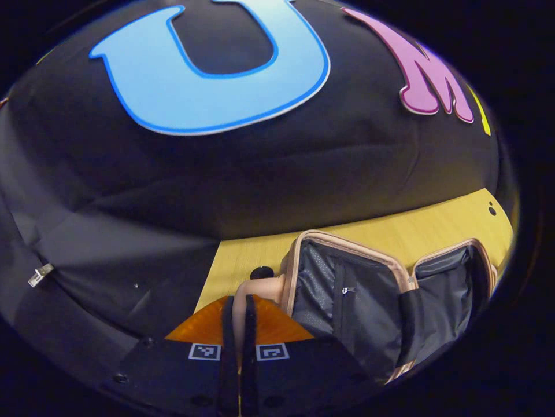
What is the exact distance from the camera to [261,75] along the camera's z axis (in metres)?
0.179

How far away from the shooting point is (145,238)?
343mm

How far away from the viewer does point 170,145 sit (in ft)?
0.754

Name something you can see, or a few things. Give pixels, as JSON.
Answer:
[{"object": "suitcase", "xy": [362, 295]}, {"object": "table", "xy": [425, 231]}]

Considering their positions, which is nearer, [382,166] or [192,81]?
[192,81]

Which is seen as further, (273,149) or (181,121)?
(273,149)

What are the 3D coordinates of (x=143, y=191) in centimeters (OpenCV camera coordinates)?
(-24.1, -3.8, 27.2)

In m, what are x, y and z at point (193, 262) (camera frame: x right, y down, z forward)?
(-0.219, 0.166, 0.436)

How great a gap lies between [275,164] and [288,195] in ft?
0.248

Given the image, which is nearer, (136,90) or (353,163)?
(136,90)

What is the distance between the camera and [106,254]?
29.9 cm

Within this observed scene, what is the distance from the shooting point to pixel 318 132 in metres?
0.249

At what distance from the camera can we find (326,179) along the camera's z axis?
0.314m

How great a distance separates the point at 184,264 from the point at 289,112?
0.463 meters

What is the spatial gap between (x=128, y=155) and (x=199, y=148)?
5.07 inches

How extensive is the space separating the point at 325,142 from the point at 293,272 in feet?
0.710

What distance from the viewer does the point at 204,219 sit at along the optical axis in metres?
0.350

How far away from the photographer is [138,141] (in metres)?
0.211
